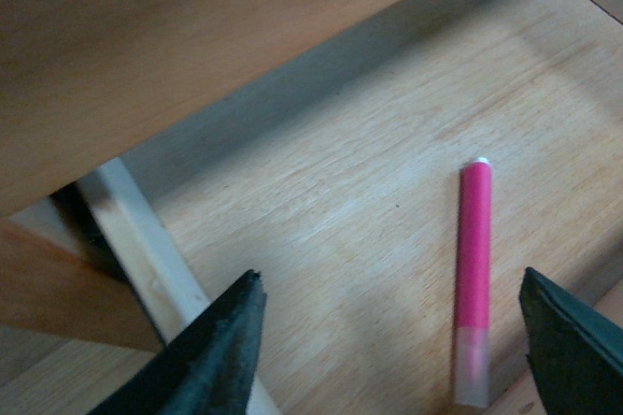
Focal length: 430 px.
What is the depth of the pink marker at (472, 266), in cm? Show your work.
Actual size ≈ 13.3 cm
Edge pixels: (471, 404), (474, 160)
Apparent size = √((474 - 471)² + (404 - 160)²) = 244 px
Depth = focal length × actual size / apparent size = 430 × 13.3 / 244 = 23.4 cm
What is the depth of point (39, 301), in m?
0.16
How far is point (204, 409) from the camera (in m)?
0.07
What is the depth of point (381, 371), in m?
0.21
